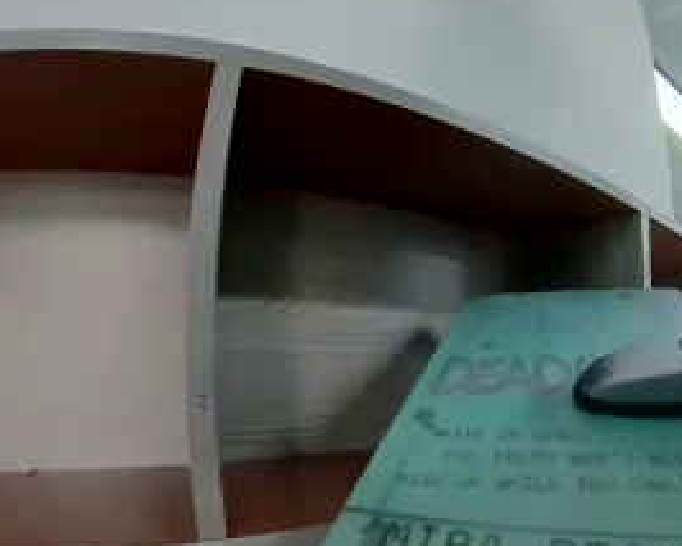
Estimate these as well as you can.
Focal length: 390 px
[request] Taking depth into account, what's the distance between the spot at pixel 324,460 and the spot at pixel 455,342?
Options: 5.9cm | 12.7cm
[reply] 12.7cm
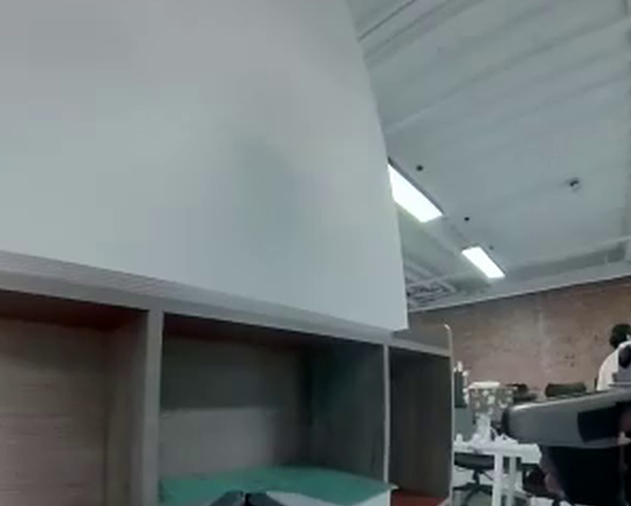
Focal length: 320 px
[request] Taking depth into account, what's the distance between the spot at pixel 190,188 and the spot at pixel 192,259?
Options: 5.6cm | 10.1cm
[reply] 10.1cm
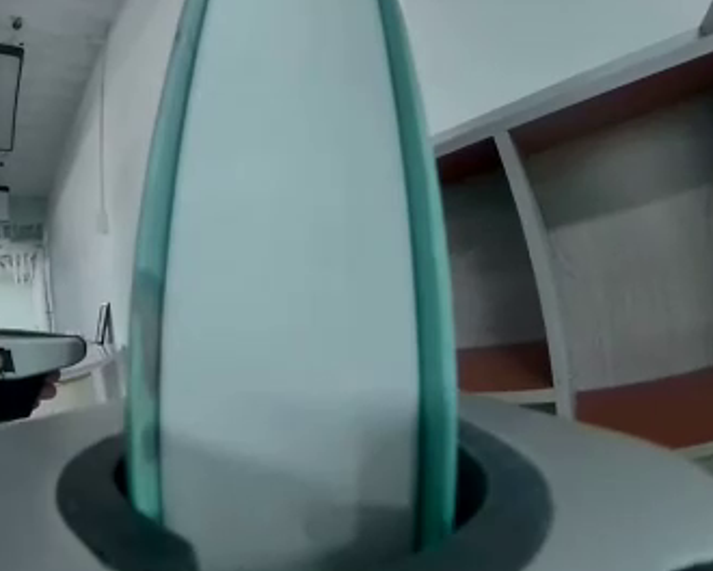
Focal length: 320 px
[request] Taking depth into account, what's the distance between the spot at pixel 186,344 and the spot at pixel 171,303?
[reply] 0.9cm
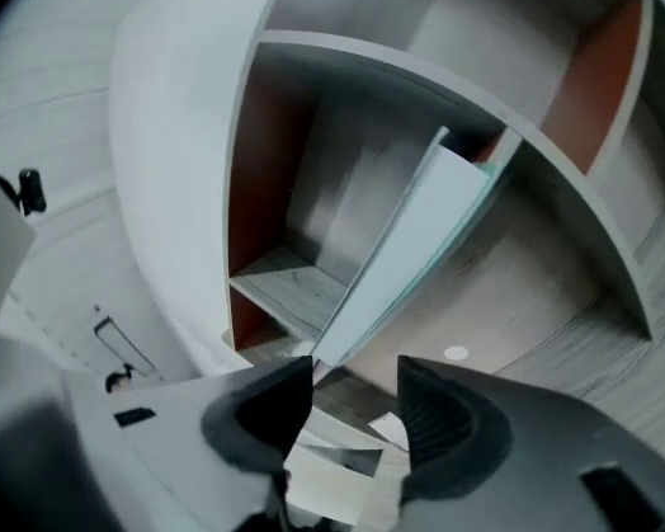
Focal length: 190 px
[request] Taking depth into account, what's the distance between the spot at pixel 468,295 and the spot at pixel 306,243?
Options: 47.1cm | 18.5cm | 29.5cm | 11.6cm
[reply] 29.5cm
